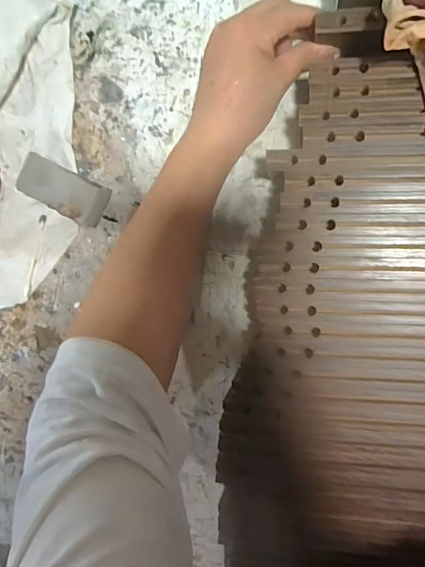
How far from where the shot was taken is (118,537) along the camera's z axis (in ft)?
0.704

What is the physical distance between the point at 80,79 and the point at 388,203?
10.97 inches

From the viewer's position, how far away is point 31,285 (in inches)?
15.28

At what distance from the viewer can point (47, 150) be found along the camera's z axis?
0.377 meters

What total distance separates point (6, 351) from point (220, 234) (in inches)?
8.84

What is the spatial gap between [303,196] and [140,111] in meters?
0.166

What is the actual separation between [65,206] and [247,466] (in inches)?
9.75

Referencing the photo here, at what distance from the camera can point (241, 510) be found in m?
0.321

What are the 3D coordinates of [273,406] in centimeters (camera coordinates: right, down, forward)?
(4.6, 8.9, 31.6)

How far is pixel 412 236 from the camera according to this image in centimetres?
28.8

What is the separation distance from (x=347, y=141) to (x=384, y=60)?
0.193ft

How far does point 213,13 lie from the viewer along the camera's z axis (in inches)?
13.51

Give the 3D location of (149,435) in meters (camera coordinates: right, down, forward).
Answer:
(-0.037, 0.092, 0.273)

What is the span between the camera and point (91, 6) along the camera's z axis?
14.34 inches

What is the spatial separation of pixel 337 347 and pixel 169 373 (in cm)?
12.1

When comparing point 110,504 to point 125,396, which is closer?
point 110,504

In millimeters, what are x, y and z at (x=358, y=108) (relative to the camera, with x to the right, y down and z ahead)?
(103, -123, 284)

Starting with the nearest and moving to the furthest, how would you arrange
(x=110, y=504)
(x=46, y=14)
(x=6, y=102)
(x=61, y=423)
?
1. (x=110, y=504)
2. (x=61, y=423)
3. (x=46, y=14)
4. (x=6, y=102)

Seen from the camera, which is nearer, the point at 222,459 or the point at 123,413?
the point at 123,413

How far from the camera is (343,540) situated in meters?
0.296

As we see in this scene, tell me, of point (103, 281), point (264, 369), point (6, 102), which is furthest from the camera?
point (6, 102)

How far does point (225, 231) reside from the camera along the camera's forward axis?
0.355 metres

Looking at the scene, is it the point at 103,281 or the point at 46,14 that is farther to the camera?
the point at 46,14
